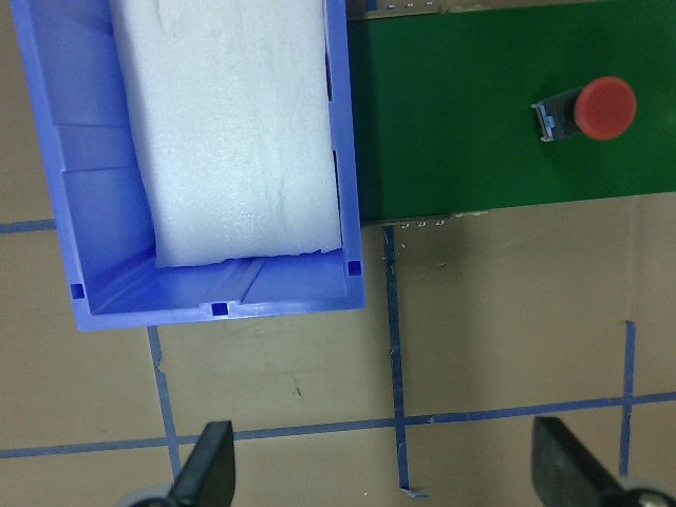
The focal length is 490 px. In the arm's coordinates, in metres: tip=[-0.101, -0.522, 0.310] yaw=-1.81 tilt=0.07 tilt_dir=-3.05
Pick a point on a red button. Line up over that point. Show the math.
Red button: pixel (604, 108)
Spot straight below the gripper: (354, 292)
Error right in the picture ≈ 0.176 m
Error up in the picture ≈ 0.120 m
Picture right, in the arm's axes = (cos(yaw), sin(yaw)) = (cos(-1.81), sin(-1.81)) = (-0.237, -0.972)
Picture up, in the arm's axes = (-sin(yaw), cos(yaw)) = (0.972, -0.237)
Move = error right × picture right + error up × picture up = 0.176 × (-0.237, -0.972) + 0.120 × (0.972, -0.237) = (0.075, -0.200) m
Goal = tip + move = (-0.101, -0.522) + (0.075, -0.200) = (-0.026, -0.722) m
Length of the move = √(0.075² + (-0.200)²) = 0.214 m
Lined up before the move (within 0.02 m)? 0.214 ≥ 0.02, so no
